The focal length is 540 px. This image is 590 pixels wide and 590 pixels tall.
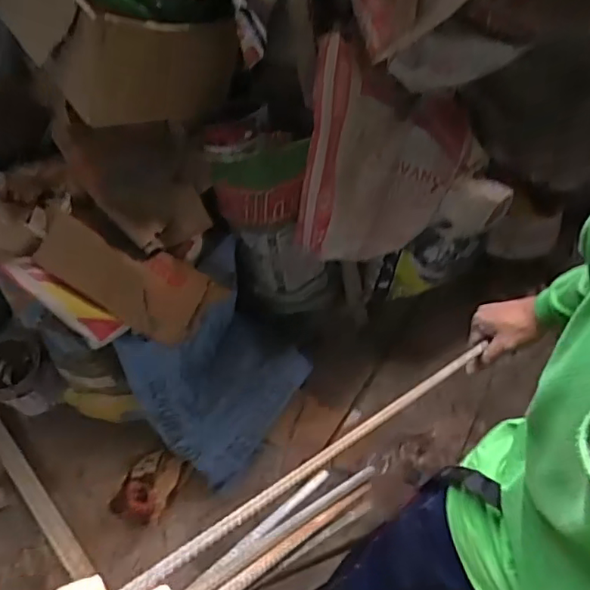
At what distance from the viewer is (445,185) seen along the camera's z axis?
1.29 meters

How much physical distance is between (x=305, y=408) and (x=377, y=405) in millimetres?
198

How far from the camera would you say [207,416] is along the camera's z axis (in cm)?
131.2

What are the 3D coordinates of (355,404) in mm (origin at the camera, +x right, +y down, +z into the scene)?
(163, 293, 1460)

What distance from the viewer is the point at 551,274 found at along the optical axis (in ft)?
4.95

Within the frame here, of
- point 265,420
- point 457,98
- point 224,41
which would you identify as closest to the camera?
point 224,41

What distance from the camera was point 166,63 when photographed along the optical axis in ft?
3.59

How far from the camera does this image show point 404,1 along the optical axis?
119.4 cm

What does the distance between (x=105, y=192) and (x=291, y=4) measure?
0.56m

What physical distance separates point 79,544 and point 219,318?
639mm

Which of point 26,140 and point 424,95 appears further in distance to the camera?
point 26,140

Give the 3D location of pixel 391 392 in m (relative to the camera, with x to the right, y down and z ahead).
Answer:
(0.267, 0.271, 1.507)

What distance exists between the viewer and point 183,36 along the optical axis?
3.402 ft

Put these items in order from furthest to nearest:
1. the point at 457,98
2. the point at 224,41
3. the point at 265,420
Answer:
the point at 265,420
the point at 457,98
the point at 224,41

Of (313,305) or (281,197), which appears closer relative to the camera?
(281,197)

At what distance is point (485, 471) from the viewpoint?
59.2cm

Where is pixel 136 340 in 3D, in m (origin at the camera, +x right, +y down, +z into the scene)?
(-0.357, 0.103, 1.227)

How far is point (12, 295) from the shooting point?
1.23 metres

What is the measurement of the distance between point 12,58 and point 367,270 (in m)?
1.02

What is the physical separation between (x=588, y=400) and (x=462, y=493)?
1.132 ft

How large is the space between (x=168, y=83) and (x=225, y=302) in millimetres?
489

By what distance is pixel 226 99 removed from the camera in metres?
1.29
